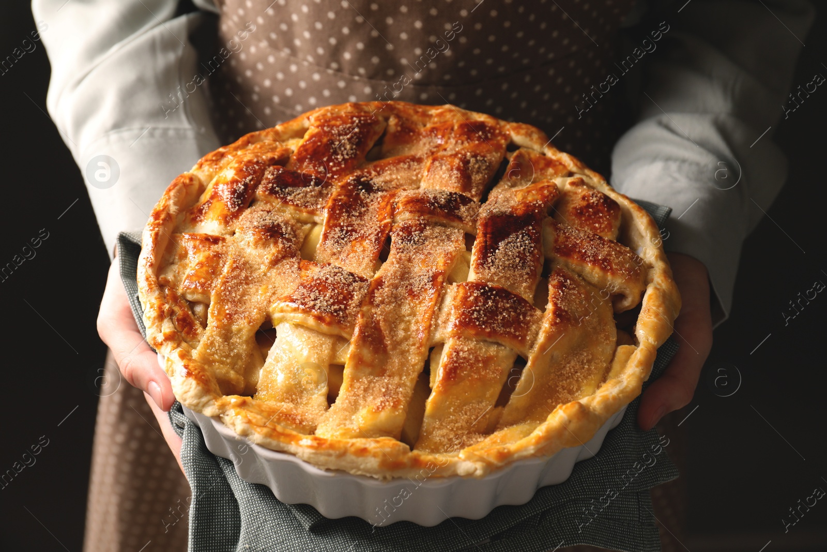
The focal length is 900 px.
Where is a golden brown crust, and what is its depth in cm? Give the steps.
Pixel: (403, 292)
Edge pixels: (138, 271), (676, 309)
Size in pixels = √((676 − 138)² + (309 − 271)²) = 539 px
True size ≈ 29.6 cm
Depth = focal length × true size / size in pixels = 900 × 29.6 / 539 = 49.4 cm
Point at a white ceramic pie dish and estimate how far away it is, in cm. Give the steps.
Pixel: (392, 492)
Edge pixels: (207, 446), (591, 456)
Size in pixels = √((591 − 207)² + (456 − 446)²) = 384 px
True size ≈ 19.8 cm
Depth = focal length × true size / size in pixels = 900 × 19.8 / 384 = 46.4 cm
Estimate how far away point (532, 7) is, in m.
0.616
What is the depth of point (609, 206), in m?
0.540
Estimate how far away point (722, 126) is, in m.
0.672
